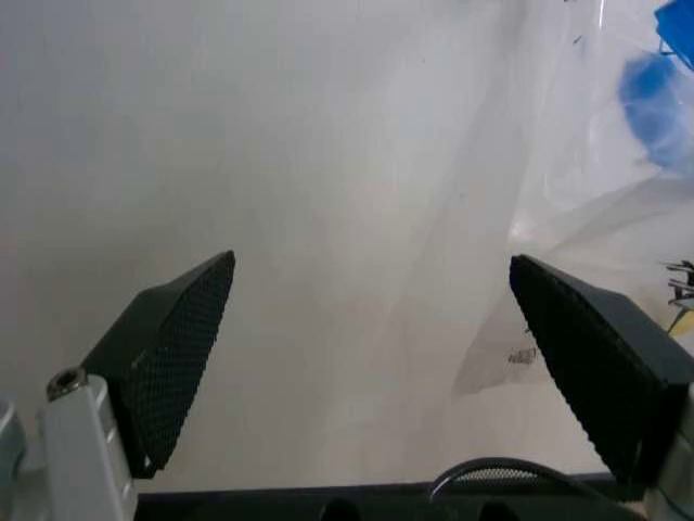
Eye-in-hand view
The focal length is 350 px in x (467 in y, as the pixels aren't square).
how about the point at <600, 109>, is it farther than 200 millimetres from the camera
[A] Yes
[B] No
[A] Yes
Estimate how far the point at <229, 215> lies from the point at <144, 254> in the physical scene.
[A] 121 millimetres
[B] 223 millimetres
[C] 411 millimetres
[A] 121 millimetres
Is the point at <341, 356> or the point at <229, 215> the nearer one?
[A] the point at <341, 356>
[B] the point at <229, 215>
[B] the point at <229, 215>
Along the viewing direction, how far away is the point at <403, 159>?
[A] 327 millimetres
[B] 983 millimetres
[C] 681 millimetres
[D] 472 millimetres
[D] 472 millimetres
So how far away from us is the point at <144, 254> in this picture?
[A] 229 millimetres
[B] 471 millimetres
[C] 111 millimetres
[B] 471 millimetres
Tell me how far into the scene the point at <563, 232> sits, measured from the camera.
[A] 1263 millimetres
[B] 811 millimetres
[C] 521 millimetres
[D] 1966 millimetres
[C] 521 millimetres
please estimate depth for the point at <48, 220>
[A] 449 millimetres
[B] 678 millimetres
[A] 449 millimetres
